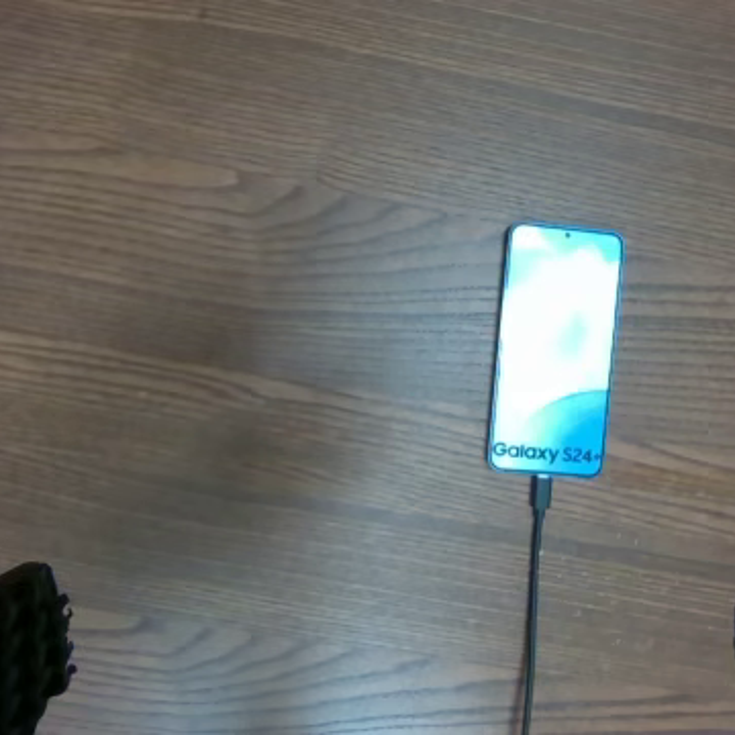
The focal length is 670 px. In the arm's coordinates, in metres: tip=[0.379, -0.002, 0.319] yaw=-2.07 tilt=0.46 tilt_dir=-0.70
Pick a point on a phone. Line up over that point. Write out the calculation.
Phone: at (560, 295)
Spot straight below the gripper: (327, 420)
Error right in the image ≈ 0.146 m
Error up in the image ≈ 0.082 m
Image right, in the arm's axes = (cos(yaw), sin(yaw)) = (cos(-2.07), sin(-2.07)) = (-0.479, -0.878)
Image up, in the arm's axes = (-sin(yaw), cos(yaw)) = (0.878, -0.479)
Move = error right × image right + error up × image up = 0.146 × (-0.479, -0.878) + 0.082 × (0.878, -0.479) = (0.002, -0.167) m
New position = tip + move = (0.379, -0.002) + (0.002, -0.167) = (0.381, -0.169) m
Distance to move = √(0.002² + (-0.167)²) = 0.167 m
Lined up before moving (within 0.02 m)? 0.167 ≥ 0.02, so no
